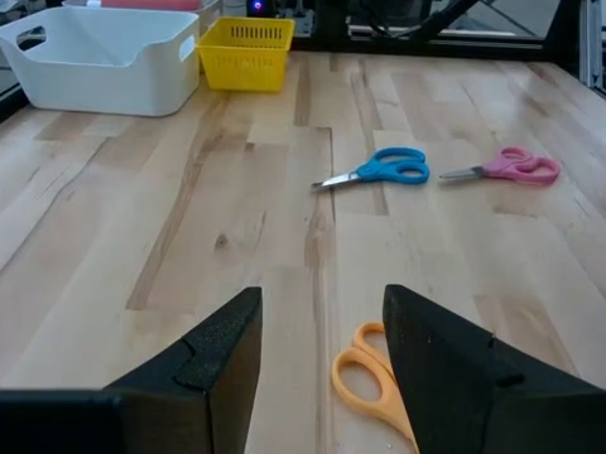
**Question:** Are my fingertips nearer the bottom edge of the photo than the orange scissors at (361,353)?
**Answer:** No.

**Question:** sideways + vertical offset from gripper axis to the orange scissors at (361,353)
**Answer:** The gripper should go 0.031 m to the right and 0.086 m down.

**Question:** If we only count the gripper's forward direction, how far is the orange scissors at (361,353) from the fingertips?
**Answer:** 0.094 m or so.

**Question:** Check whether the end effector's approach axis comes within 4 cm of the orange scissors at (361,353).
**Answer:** No

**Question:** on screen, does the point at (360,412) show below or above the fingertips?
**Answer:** In the photo, the point at (360,412) is below the fingertips.

